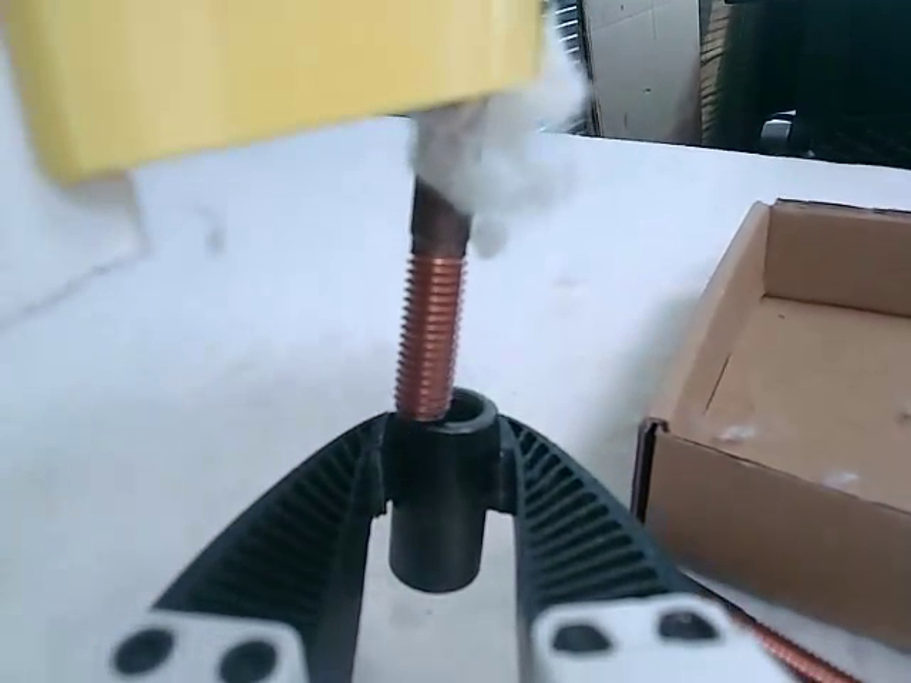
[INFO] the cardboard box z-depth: 22.8 cm
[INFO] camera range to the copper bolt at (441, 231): 10.3 cm
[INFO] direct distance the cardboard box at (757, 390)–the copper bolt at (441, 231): 16.8 cm
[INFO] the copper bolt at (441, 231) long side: 4.0 cm
